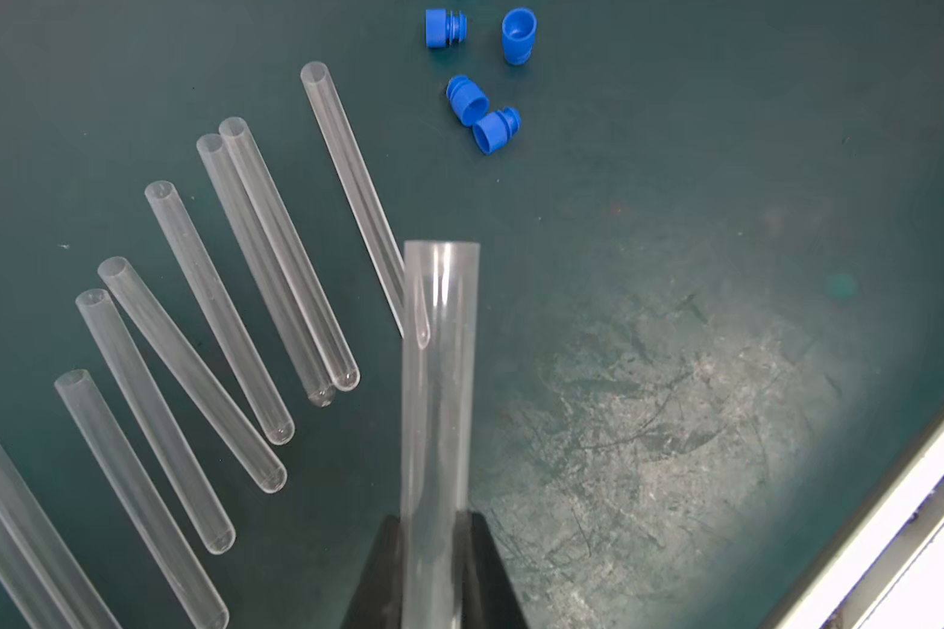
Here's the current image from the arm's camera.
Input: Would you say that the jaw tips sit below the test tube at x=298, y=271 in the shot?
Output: Yes.
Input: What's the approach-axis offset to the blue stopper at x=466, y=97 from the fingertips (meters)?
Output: 0.157 m or so.
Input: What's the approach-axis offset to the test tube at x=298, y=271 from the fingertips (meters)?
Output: 0.135 m or so.
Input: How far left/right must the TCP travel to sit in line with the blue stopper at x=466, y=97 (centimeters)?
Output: Should be 1.7 cm to the right.
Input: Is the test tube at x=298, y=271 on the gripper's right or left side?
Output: Left, as far as I can tell.
